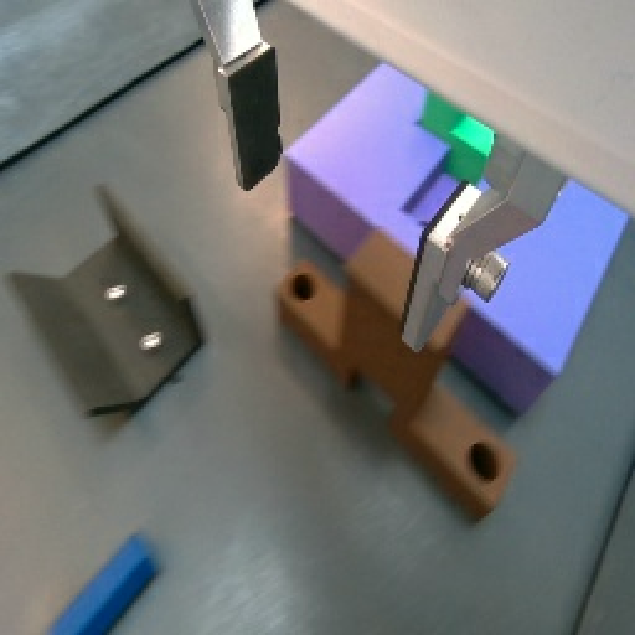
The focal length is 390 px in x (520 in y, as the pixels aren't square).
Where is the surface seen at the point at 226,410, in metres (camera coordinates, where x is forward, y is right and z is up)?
(0.278, -0.060, -0.050)

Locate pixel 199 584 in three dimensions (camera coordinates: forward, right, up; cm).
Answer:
(23.1, -6.7, -12.1)

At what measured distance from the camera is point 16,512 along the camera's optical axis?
24.7 cm

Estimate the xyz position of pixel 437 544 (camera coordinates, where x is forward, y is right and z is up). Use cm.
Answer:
(24.2, 8.0, -10.7)

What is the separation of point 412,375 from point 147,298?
0.706ft

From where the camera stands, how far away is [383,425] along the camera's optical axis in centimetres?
27.5

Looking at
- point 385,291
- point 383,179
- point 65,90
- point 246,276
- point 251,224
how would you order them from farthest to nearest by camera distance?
1. point 65,90
2. point 251,224
3. point 246,276
4. point 383,179
5. point 385,291

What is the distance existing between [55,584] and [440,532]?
237mm

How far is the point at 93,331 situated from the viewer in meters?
0.29

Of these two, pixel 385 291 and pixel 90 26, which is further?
pixel 90 26

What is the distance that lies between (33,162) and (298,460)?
1.163 ft

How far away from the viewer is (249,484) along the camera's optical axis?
10.09 inches

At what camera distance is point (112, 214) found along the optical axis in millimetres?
302

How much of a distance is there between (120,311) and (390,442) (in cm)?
22.1

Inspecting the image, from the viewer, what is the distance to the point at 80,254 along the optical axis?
338 millimetres

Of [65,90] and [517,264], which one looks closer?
[517,264]

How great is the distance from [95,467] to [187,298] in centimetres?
10.6

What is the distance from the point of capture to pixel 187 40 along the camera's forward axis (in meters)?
0.47

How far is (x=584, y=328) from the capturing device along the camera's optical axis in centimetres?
31.1

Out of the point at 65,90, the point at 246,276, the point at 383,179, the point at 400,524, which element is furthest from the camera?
the point at 65,90

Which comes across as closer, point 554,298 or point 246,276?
point 554,298

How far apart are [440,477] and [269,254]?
192 millimetres

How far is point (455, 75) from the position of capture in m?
0.07
